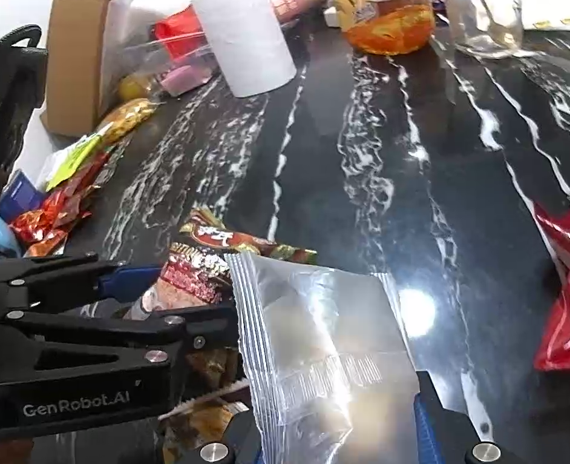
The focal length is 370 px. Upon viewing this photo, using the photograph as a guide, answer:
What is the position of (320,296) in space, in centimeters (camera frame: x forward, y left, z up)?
(11.0, -1.0, -1.9)

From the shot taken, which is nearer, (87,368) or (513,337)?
(87,368)

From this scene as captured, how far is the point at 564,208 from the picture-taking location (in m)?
0.159

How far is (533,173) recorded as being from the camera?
182 mm

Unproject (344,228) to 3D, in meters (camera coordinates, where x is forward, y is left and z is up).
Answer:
(0.206, -0.033, 0.002)

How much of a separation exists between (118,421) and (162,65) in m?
0.502

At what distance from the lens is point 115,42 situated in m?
0.459

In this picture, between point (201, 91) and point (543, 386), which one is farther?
point (201, 91)

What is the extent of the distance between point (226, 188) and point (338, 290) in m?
0.182

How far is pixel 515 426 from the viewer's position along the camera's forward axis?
106 millimetres

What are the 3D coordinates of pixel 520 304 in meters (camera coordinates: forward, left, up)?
(0.137, -0.102, -0.030)

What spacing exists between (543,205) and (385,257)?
0.307 feet

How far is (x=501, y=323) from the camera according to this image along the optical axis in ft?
0.444

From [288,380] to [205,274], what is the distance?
0.075 meters

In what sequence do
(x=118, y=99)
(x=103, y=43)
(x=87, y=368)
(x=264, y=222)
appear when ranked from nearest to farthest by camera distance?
(x=87, y=368) → (x=264, y=222) → (x=103, y=43) → (x=118, y=99)

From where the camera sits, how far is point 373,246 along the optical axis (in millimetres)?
189

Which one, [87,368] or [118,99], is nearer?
[87,368]

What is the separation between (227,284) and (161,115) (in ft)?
1.258

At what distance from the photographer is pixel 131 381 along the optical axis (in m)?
0.093

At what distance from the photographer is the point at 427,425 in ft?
0.257

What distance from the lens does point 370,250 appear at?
0.617ft

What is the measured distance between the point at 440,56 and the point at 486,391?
321mm

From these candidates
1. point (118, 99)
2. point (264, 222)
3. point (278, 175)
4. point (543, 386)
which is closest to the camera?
point (543, 386)
